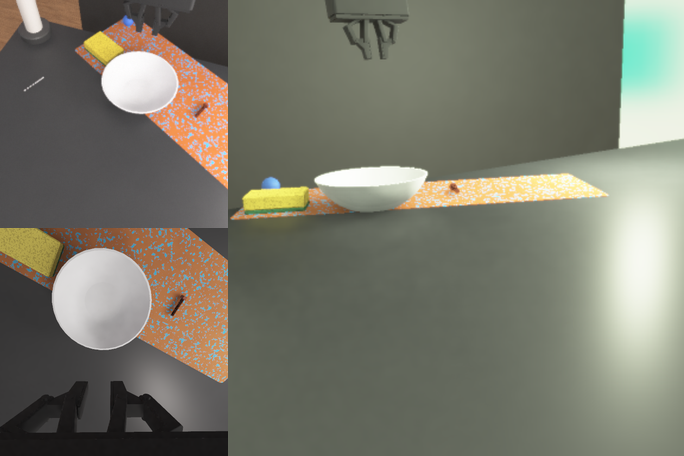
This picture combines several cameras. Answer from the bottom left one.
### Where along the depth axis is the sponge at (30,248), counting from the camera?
It's about 9.5 inches away.

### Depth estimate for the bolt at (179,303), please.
11.9 inches from the camera.

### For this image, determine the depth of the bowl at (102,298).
It's 11.8 inches away.

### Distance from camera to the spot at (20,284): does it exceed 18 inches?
No

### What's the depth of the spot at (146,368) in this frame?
Around 14.7 inches.

